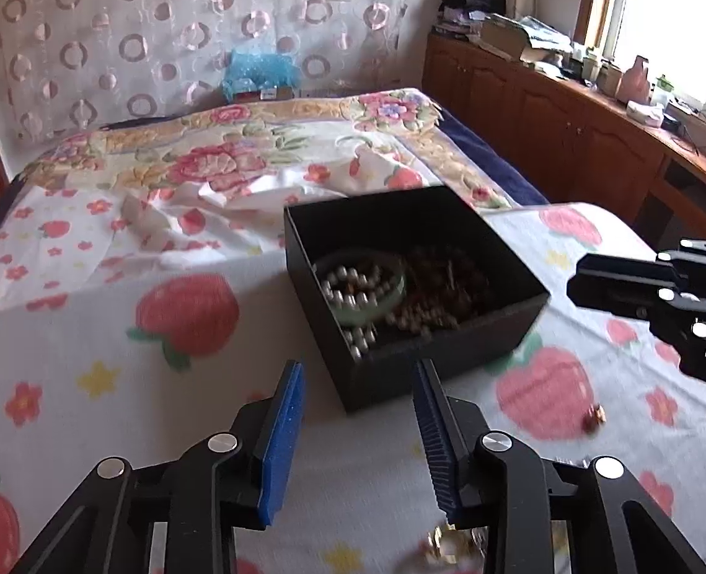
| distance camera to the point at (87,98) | 138.9 centimeters |
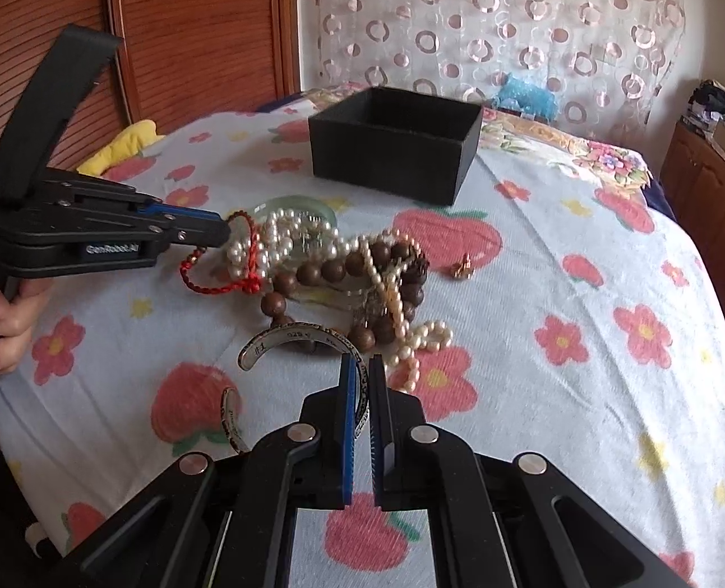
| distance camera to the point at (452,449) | 7.2 centimeters |
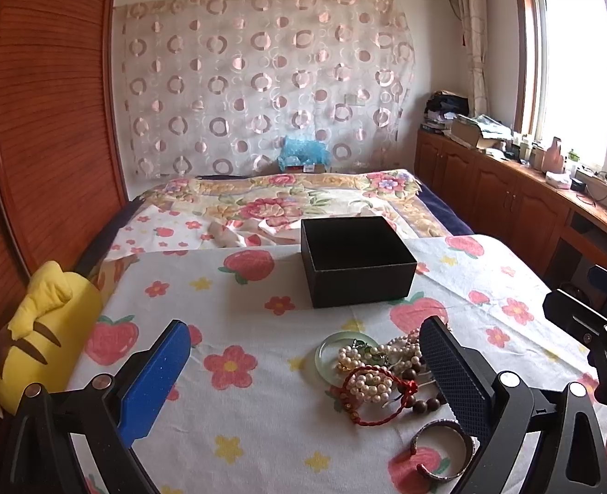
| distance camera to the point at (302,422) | 21.5 centimeters |
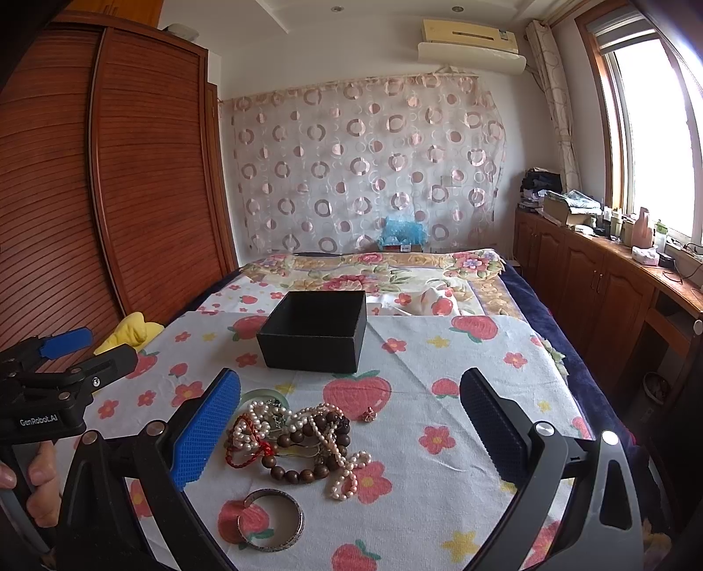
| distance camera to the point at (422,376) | 31.6 centimeters |
